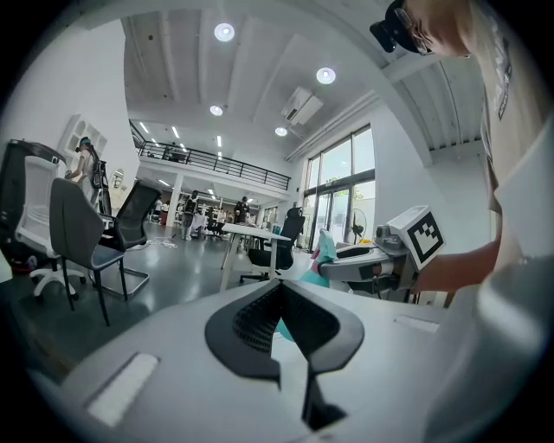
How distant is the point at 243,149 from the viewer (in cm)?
579.1

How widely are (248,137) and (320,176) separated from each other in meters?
3.973

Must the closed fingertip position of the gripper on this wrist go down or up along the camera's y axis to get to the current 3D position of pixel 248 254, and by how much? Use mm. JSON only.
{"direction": "down", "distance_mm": 343}

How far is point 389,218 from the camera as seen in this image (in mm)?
2186

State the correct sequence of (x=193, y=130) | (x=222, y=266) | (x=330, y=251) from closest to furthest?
(x=330, y=251), (x=222, y=266), (x=193, y=130)

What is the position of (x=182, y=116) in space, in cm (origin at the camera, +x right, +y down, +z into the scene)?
(-450.4, -481.4, 429.5)

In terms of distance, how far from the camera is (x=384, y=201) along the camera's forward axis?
232.0 cm

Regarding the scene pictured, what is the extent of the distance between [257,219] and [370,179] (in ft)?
19.698

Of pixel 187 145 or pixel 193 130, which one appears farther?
pixel 187 145

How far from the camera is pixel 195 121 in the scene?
184.06 inches

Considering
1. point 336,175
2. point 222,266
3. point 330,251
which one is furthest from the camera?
point 336,175

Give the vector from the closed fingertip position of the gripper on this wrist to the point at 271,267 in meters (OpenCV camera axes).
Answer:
(-0.075, 0.380, 1.013)

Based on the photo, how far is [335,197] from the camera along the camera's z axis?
4.125m

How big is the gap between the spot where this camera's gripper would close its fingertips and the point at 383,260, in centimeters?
14.5

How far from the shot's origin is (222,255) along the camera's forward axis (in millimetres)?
2562

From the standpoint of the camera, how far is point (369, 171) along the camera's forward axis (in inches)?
115.20

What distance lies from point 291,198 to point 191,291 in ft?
18.600

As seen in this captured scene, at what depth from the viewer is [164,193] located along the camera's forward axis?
216.05 inches

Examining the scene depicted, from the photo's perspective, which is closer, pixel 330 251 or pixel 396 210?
pixel 330 251

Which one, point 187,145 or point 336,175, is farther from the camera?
point 187,145

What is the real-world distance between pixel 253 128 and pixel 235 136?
915mm

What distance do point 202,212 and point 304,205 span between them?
160.03 inches

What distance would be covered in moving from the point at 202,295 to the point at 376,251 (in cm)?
148.0

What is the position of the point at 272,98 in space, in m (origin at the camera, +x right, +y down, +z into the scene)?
(-0.254, -4.610, 3.900)

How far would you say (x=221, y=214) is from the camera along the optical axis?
17.237 ft

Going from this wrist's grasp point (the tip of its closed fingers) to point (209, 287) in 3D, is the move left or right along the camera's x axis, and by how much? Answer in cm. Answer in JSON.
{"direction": "left", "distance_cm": 79.2}

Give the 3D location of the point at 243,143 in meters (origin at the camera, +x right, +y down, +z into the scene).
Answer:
(-1.709, -3.707, 5.707)
